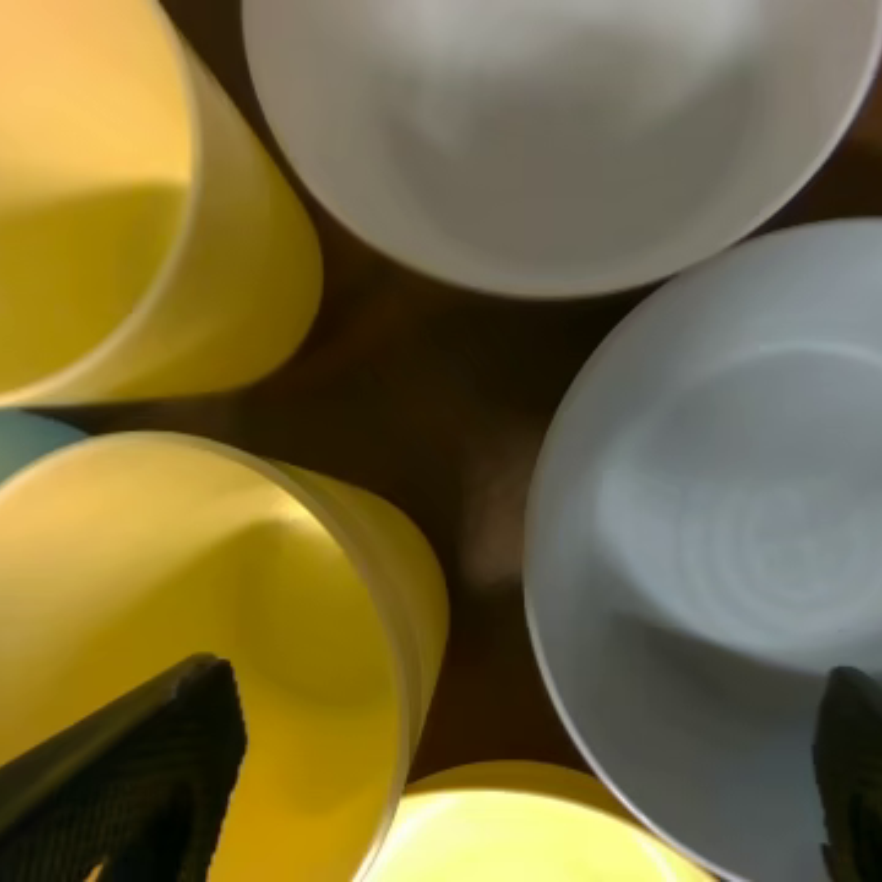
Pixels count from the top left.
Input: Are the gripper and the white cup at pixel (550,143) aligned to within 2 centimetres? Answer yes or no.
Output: no
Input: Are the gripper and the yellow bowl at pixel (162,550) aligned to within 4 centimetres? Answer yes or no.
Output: no
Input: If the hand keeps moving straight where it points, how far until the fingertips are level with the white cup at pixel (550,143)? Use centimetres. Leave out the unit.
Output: 12.7
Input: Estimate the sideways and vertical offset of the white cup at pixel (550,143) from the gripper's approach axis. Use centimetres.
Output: 0.7 right, 5.6 up
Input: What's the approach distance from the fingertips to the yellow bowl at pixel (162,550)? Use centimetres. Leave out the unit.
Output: 6.3
